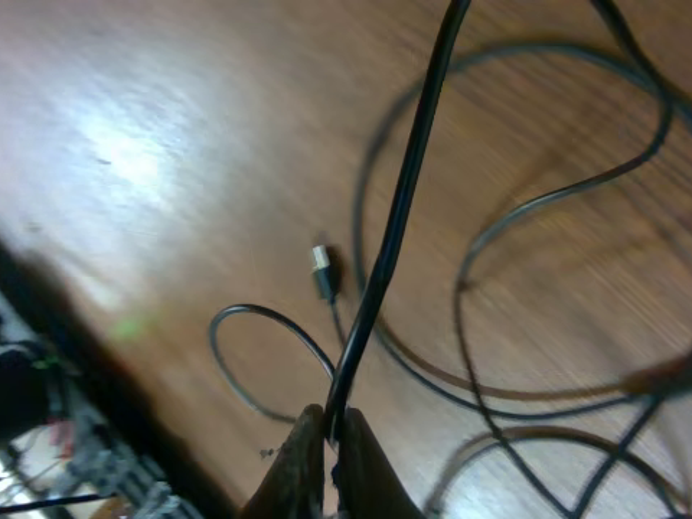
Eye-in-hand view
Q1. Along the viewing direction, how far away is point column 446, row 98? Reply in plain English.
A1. From the viewpoint of this photo, point column 446, row 98 is 8.7 in away.

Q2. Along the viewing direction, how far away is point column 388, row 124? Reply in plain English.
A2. From the viewpoint of this photo, point column 388, row 124 is 9.2 in away.

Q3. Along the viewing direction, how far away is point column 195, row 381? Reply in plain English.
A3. From the viewpoint of this photo, point column 195, row 381 is 13.0 in away.

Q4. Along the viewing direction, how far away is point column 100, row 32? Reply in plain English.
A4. From the viewpoint of this photo, point column 100, row 32 is 11.5 in away.

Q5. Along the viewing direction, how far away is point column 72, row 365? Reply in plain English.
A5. From the viewpoint of this photo, point column 72, row 365 is 13.7 in away.

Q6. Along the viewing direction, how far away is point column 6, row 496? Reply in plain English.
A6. From the viewpoint of this photo, point column 6, row 496 is 15.2 in away.

